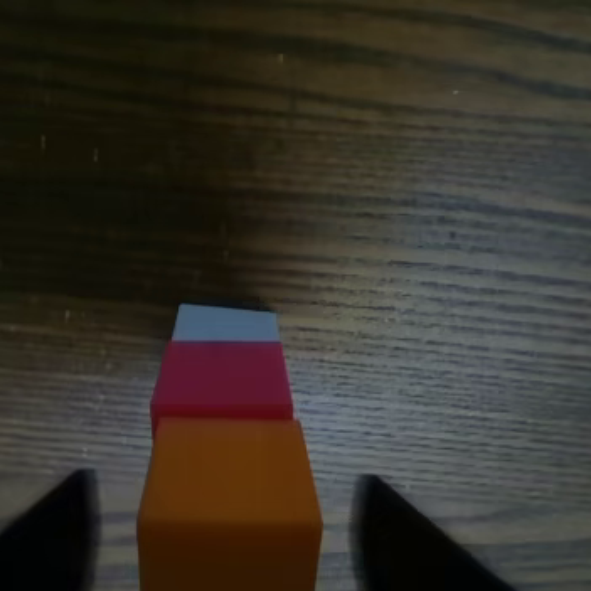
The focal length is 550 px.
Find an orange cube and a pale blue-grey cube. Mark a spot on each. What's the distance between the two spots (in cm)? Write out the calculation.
Orange cube: pixel (229, 516), depth ≈ 7.6 cm
Pale blue-grey cube: pixel (228, 324), depth ≈ 14.0 cm
Difference across the image ≈ 2.4 cm
Depth difference = 14.0 - 7.6 = 6.4 cm
Total distance = sqrt(difference across the image^2 + depth difference^2) = sqrt(2.4^2 + 6.4^2) = 6.8 cm
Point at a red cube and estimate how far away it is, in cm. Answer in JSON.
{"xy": [221, 379], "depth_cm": 10.8}
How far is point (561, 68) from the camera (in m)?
0.13
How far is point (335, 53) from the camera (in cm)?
12.5
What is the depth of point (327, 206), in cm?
13.7
